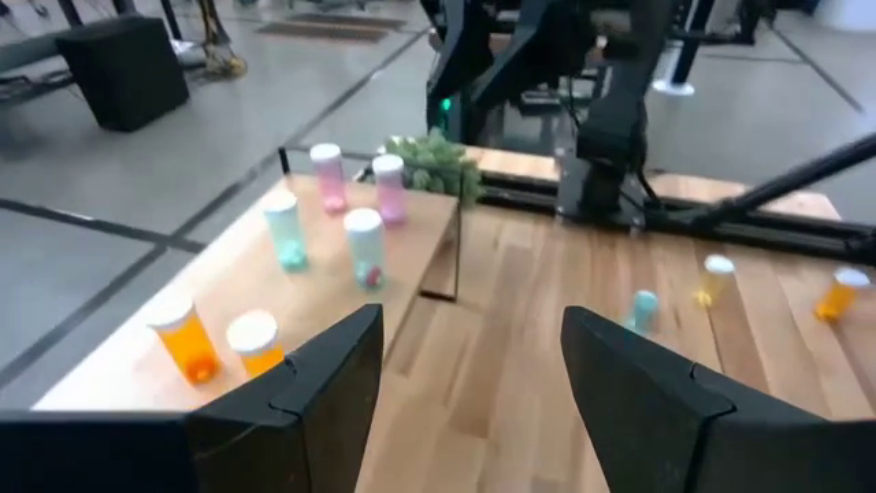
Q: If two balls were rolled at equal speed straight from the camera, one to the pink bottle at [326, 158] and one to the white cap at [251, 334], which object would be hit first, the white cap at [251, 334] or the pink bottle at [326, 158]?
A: The white cap.
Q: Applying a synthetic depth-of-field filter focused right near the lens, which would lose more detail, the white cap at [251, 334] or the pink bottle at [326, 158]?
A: The pink bottle.
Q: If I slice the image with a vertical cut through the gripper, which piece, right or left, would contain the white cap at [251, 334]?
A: Left.
